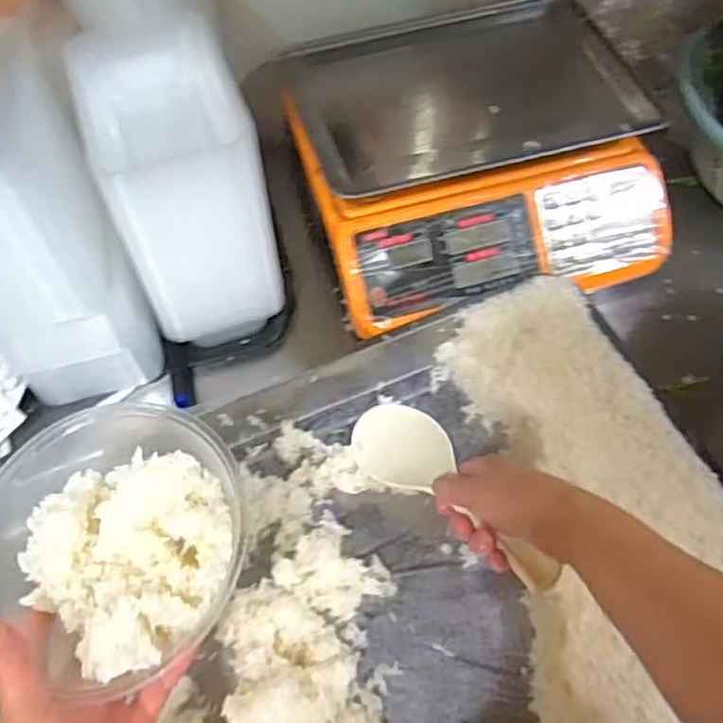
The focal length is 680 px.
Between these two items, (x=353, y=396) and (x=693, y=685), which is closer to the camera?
(x=693, y=685)

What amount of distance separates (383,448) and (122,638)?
277mm

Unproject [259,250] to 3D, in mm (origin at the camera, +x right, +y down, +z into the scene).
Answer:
(-86, -95, 578)

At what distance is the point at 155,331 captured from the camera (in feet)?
2.08

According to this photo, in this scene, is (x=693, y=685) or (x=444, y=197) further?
(x=444, y=197)

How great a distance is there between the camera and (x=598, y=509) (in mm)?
417

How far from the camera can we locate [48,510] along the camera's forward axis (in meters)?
0.42

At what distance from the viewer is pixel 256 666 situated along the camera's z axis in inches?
19.21

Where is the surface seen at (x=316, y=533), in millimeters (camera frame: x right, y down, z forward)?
(-37, 140, 559)

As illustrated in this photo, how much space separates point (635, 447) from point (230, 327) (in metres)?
0.38

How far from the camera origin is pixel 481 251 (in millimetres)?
665

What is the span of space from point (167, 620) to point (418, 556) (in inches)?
9.25

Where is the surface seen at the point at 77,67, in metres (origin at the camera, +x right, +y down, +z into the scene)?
(-0.232, -0.240, 0.554)

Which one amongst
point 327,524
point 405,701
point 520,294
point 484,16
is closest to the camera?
point 405,701

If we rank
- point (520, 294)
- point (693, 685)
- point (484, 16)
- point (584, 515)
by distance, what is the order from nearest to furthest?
point (693, 685)
point (584, 515)
point (520, 294)
point (484, 16)

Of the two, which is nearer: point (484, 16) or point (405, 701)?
point (405, 701)

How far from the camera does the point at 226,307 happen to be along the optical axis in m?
0.63

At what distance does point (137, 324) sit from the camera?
2.012 feet

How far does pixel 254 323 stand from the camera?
664mm

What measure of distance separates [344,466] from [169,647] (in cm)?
23.4

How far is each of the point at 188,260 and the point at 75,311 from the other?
0.10 m

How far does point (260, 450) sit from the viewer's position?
2.025 ft

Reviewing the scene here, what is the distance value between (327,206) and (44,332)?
27.8 centimetres
